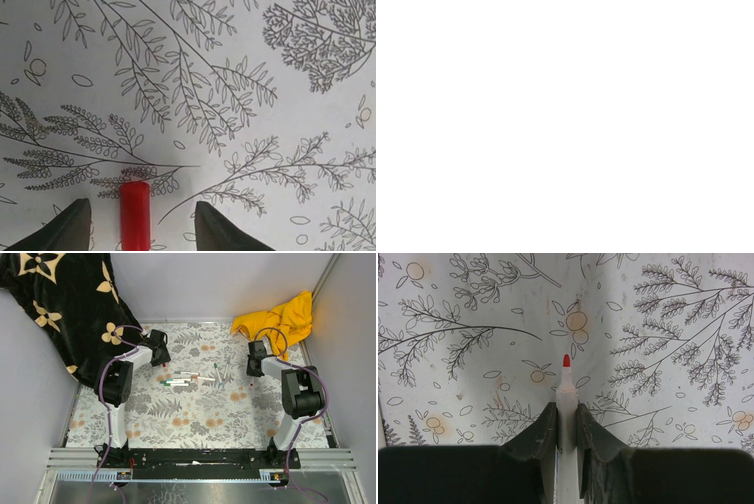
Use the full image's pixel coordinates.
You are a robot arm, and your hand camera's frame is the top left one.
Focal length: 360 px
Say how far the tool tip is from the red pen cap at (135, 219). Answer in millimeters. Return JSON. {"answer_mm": 7}
